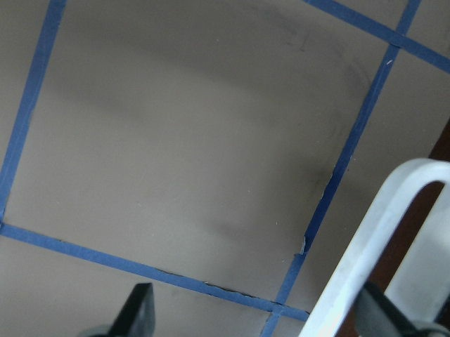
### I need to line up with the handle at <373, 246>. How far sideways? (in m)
0.046 m to the right

